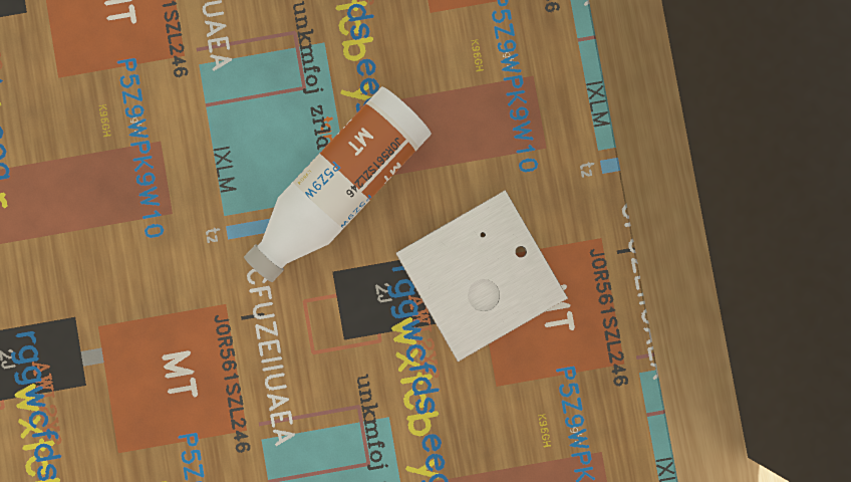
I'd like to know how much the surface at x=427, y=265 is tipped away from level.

0 deg

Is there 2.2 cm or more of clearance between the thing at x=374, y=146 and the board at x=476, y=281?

Yes

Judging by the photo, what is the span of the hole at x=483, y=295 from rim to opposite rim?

2.6 cm

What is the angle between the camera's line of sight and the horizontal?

88 deg

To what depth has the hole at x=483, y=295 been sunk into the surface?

0.6 cm

